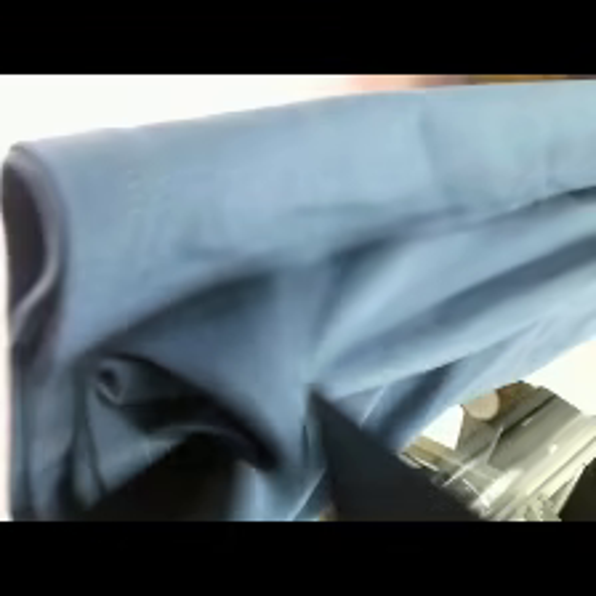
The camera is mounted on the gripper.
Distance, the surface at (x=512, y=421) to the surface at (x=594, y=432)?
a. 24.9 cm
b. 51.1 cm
a

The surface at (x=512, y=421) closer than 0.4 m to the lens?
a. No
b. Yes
a

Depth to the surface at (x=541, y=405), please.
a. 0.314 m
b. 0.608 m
b

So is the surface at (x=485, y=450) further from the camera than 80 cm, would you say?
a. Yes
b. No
b

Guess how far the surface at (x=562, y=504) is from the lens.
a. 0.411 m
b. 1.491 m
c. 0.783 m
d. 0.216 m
c

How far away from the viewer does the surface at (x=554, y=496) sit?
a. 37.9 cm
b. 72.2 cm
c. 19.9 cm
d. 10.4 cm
b

